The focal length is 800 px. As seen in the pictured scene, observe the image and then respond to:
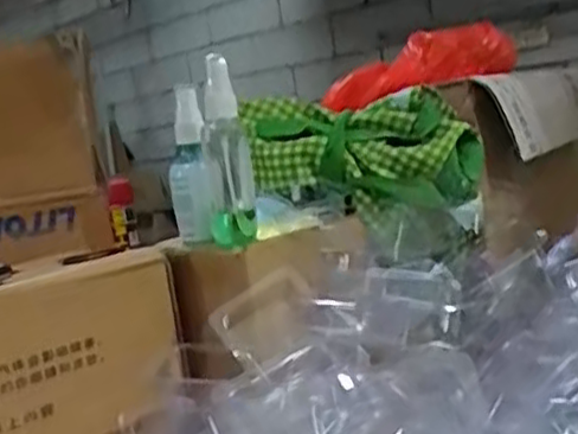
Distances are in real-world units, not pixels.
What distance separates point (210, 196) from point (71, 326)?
0.15 m

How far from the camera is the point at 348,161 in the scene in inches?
26.61

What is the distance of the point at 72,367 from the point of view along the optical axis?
55.8cm

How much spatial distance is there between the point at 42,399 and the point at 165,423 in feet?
0.28

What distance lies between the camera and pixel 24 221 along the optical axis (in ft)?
2.56

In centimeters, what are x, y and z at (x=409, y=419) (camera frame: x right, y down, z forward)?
(7.4, 12.4, 49.0)

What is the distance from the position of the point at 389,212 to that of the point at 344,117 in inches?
3.79

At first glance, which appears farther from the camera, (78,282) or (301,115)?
(301,115)

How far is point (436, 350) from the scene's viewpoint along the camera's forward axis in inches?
20.28

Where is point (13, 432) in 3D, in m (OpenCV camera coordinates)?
(-0.182, 0.142, 0.531)

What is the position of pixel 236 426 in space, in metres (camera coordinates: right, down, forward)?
(-0.034, 0.134, 0.512)

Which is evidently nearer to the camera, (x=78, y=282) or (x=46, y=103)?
(x=78, y=282)

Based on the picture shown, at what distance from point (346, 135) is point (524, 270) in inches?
7.27

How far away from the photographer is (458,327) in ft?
1.85

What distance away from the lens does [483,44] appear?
0.80 meters

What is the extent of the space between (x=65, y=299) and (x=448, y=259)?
28.2 centimetres

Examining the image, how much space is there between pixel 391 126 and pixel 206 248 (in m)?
0.19

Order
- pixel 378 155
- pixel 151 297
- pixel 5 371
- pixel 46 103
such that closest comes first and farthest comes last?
1. pixel 5 371
2. pixel 151 297
3. pixel 378 155
4. pixel 46 103

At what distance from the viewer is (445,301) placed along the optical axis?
0.56 m

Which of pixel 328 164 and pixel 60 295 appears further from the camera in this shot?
pixel 328 164

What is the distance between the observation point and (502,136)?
0.76m

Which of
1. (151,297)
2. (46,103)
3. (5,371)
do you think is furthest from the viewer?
(46,103)

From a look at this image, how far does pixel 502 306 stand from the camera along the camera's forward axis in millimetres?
608
